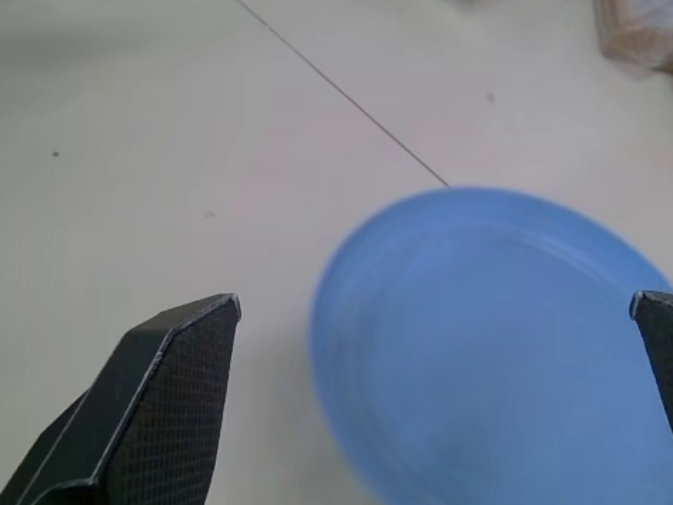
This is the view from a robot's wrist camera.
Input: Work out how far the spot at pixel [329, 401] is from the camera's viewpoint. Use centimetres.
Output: ~22.4 centimetres.
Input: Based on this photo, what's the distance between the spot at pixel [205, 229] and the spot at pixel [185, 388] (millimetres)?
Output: ~228 millimetres.
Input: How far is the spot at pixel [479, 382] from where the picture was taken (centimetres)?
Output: ~26.3 centimetres.
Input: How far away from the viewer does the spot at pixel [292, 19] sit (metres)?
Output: ~0.439 metres.
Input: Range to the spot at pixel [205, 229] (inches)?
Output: ~11.7 inches.
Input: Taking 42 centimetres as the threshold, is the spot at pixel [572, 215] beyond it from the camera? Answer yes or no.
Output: No.
